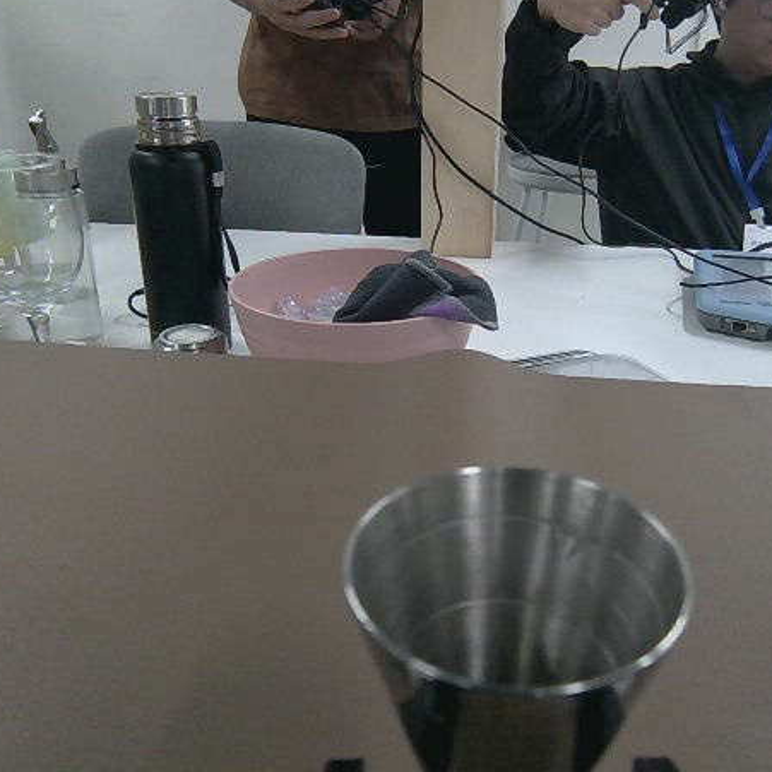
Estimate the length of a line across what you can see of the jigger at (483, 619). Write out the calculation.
Real size ~ 4.4 cm
Edge pixels: (356, 619), (687, 619)
Apparent size = 687 - 356 = 331 px
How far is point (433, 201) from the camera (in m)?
1.014
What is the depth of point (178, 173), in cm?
64.4
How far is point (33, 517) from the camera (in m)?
0.314
